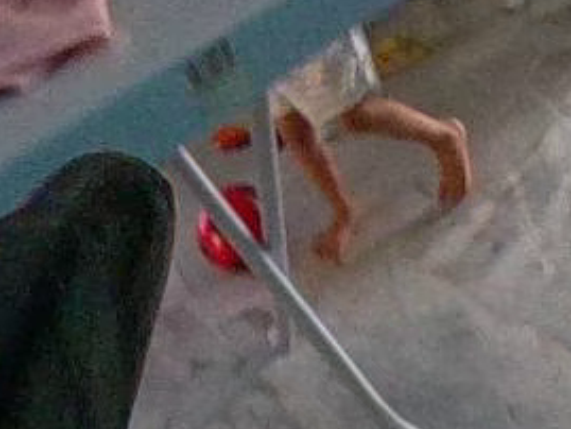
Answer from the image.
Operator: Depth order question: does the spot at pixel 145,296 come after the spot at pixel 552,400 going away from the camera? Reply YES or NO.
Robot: NO
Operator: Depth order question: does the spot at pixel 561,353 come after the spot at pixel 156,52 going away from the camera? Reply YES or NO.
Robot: YES
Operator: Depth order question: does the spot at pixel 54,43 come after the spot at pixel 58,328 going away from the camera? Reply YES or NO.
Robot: YES
